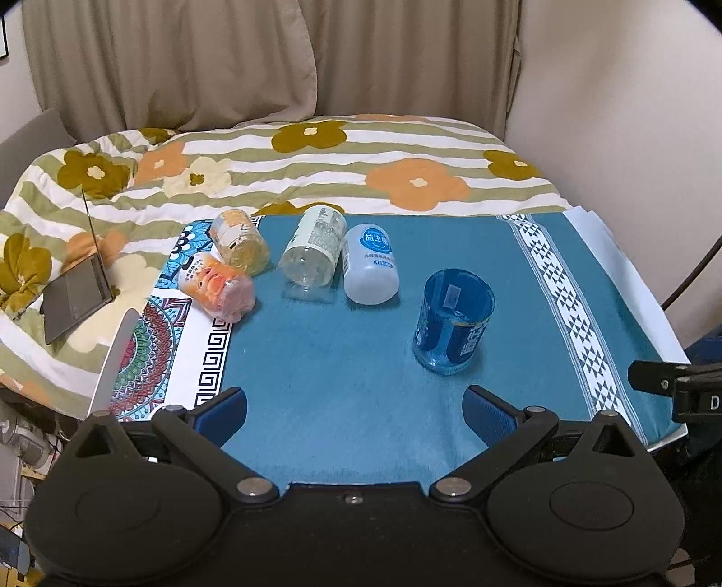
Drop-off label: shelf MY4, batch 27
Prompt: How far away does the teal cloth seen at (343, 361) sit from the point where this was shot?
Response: 33.5 cm or so.

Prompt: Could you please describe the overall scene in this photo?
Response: A table covered with a teal cloth with patterned borders holds several bottles and containers. Behind it is a striped, flowered bedspread, with brown curtains hanging at the back. Black gripper parts are visible along the bottom edge.

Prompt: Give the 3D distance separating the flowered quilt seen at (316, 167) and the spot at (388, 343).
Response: Straight line: 76.3 cm.

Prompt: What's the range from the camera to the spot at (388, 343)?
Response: About 34.9 cm.

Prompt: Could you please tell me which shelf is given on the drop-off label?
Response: The drop-off label gives shelf MY4.

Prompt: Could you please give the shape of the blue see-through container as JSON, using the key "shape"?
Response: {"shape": "cylindrical"}

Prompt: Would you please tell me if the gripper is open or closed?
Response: It is open.

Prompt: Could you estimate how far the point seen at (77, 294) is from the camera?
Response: Looks like 63.3 cm.

